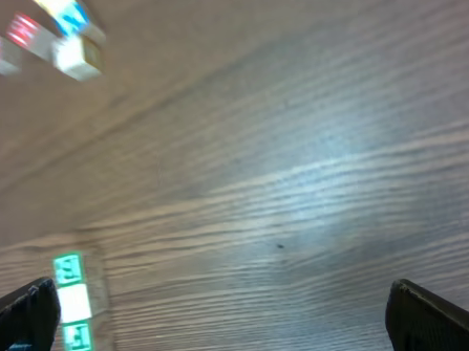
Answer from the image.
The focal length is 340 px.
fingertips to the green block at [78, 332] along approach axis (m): 0.142
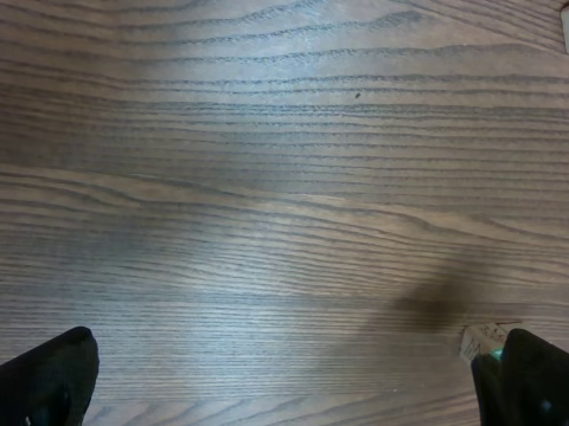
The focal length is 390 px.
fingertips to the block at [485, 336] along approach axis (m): 0.168
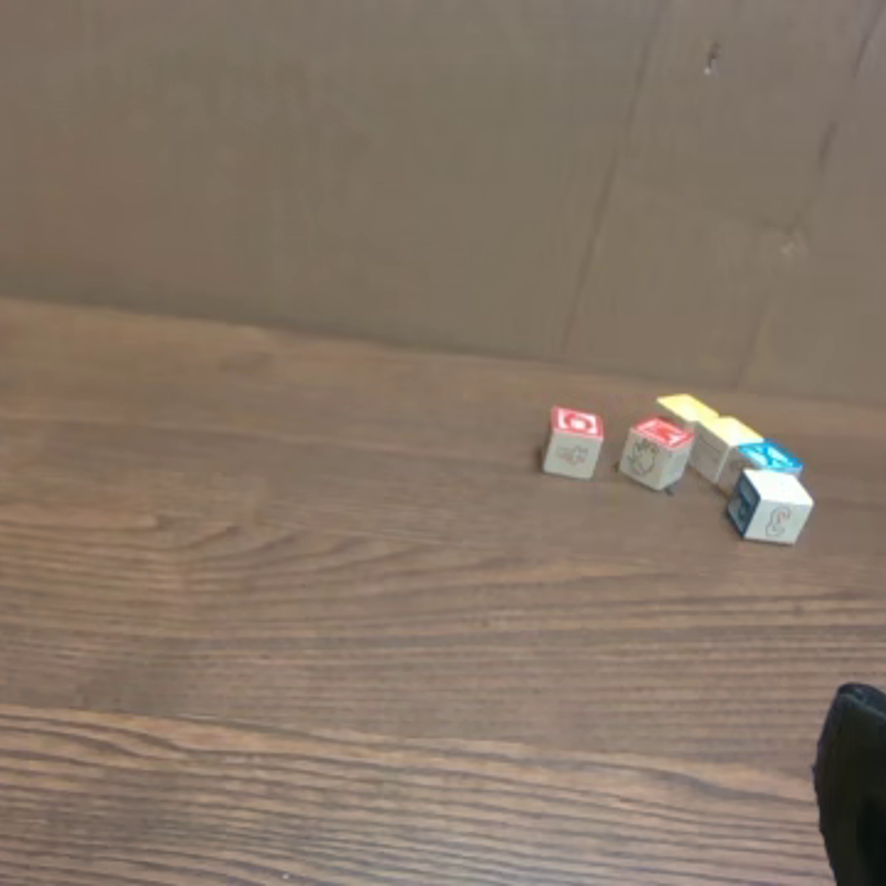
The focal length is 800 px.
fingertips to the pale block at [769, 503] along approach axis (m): 0.307
